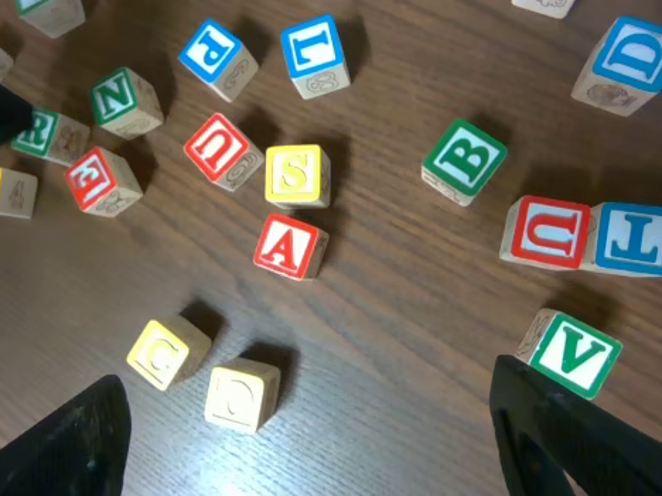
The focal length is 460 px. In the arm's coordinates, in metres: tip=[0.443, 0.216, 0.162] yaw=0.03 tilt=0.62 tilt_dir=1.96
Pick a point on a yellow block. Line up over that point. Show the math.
Yellow block: pixel (242, 390)
Going straight down, the gripper lands at: (370, 346)
Gap right in the picture ≈ -0.064 m
Gap up in the picture ≈ -0.022 m
Picture right, in the arm's axes = (cos(yaw), sin(yaw)) = (cos(0.03), sin(0.03)) = (1.000, 0.030)
Picture up, in the arm's axes = (-sin(yaw), cos(yaw)) = (-0.030, 1.000)
Move = gap right × picture right + gap up × picture up = -0.064 × (1.000, 0.030) + (-0.022) × (-0.030, 1.000) = (-0.063, -0.024) m
Goal = tip + move = (0.443, 0.216) + (-0.063, -0.024) = (0.380, 0.192) m
Length of the move = √((-0.063)² + (-0.024)²) = 0.067 m
Lined up before the move (within 0.02 m)? 0.067 ≥ 0.02, so no
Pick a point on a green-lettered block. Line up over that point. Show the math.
Green-lettered block: pixel (466, 157)
Going straight down, the gripper lands at: (370, 346)
Gap right in the picture ≈ 0.051 m
Gap up in the picture ≈ 0.094 m
Picture right, in the arm's axes = (cos(yaw), sin(yaw)) = (cos(0.03), sin(0.03)) = (1.000, 0.030)
Picture up, in the arm's axes = (-sin(yaw), cos(yaw)) = (-0.030, 1.000)
Move = gap right × picture right + gap up × picture up = 0.051 × (1.000, 0.030) + 0.094 × (-0.030, 1.000) = (0.048, 0.096) m
Goal = tip + move = (0.443, 0.216) + (0.048, 0.096) = (0.491, 0.312) m
Length of the move = √(0.048² + 0.096²) = 0.107 m
Lined up before the move (within 0.02 m)? 0.107 ≥ 0.02, so no
